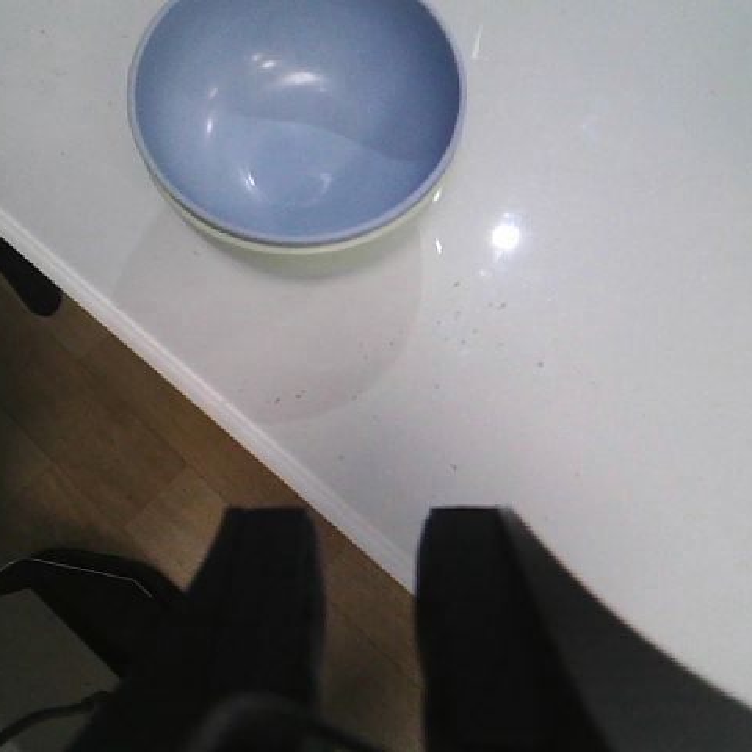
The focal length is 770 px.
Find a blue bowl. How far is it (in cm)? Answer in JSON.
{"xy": [296, 121], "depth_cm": 37.6}
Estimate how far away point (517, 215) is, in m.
0.38
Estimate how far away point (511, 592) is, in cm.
9.3
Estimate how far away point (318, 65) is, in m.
0.36
